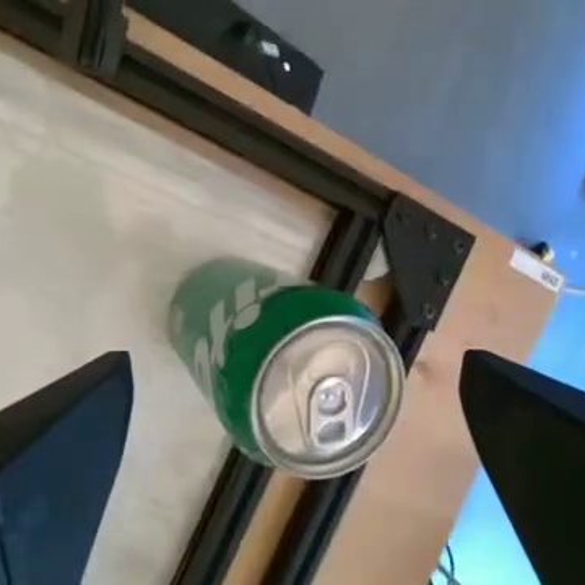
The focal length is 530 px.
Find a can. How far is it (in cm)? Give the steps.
Position in the image: (288, 351)
Edge pixels: (250, 456), (309, 284)
Size in the image = √((309 − 250)² + (456 − 284)²) = 182 px
True size ≈ 5.9 cm
Distance from the camera = focal length × true size ÷ size in the image = 530 × 5.9 ÷ 182 = 17.2 cm
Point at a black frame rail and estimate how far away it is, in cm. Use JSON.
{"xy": [75, 30], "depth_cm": 21.9}
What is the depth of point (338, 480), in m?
0.299
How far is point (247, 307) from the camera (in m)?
0.179
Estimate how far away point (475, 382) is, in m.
0.105
